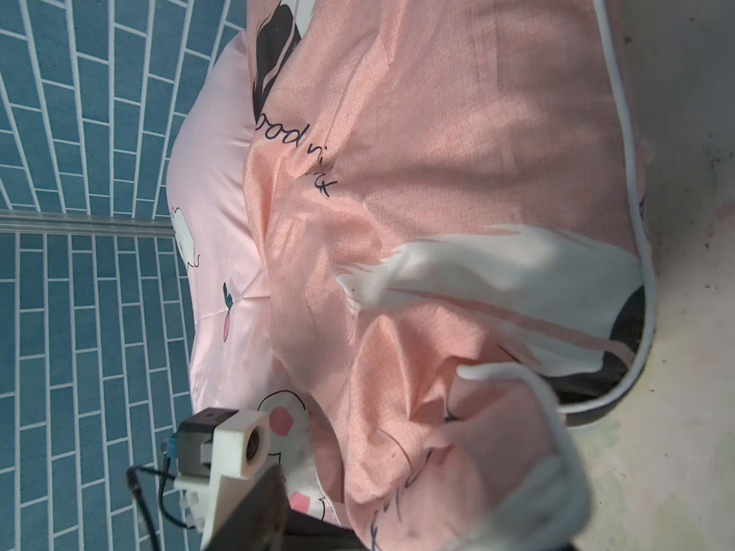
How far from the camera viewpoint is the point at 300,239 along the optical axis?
30.6cm

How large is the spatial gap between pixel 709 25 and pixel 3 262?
1.061 m

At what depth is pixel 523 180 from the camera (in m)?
0.144

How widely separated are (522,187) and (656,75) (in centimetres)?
11.8

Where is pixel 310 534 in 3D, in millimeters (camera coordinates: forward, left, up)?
(201, 36, -151)

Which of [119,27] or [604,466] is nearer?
[604,466]

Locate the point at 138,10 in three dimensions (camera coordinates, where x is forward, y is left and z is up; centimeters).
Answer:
(44.1, 29.7, 32.0)

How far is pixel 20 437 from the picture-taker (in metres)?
0.612

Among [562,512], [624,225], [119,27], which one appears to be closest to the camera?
[562,512]

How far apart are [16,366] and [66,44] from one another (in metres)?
0.564

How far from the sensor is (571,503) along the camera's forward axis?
2.48 inches

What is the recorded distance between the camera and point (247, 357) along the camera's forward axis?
0.400 m

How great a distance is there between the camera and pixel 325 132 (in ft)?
0.940

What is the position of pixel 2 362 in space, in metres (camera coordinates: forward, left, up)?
(0.636, 0.697, -0.155)

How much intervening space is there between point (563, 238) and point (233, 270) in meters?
0.404

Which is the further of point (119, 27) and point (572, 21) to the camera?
point (119, 27)

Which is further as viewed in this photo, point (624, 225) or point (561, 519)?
point (624, 225)

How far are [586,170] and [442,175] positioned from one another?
0.065 m

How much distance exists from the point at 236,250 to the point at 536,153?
372mm

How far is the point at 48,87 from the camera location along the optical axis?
49.8cm

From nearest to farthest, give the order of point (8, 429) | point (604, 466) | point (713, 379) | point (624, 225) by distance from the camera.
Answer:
point (624, 225) → point (713, 379) → point (604, 466) → point (8, 429)

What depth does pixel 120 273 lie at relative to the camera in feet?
2.626

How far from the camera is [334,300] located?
9.96 inches
